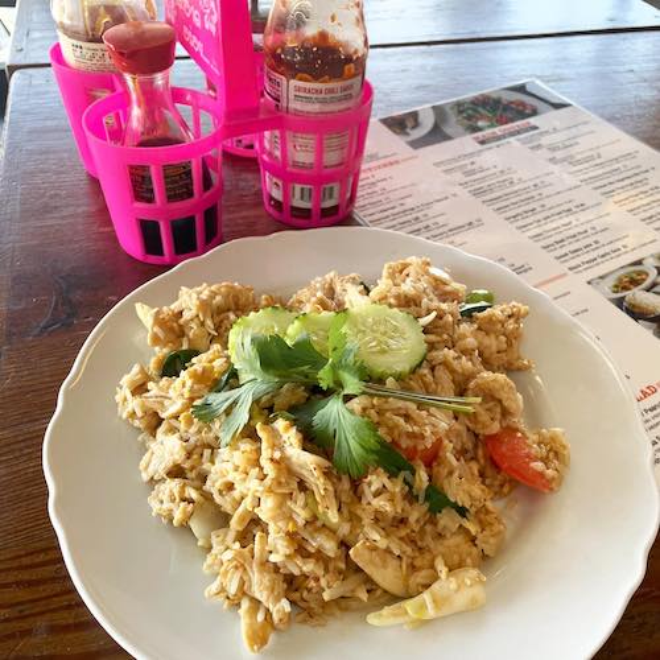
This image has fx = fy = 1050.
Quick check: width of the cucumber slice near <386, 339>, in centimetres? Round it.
4 cm
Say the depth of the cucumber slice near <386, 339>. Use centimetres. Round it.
50 cm
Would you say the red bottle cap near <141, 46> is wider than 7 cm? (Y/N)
N
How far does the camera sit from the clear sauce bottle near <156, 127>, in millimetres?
586 mm
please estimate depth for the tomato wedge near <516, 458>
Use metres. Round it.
0.50 m
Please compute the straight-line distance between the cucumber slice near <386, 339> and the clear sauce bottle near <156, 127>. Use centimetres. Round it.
19 cm
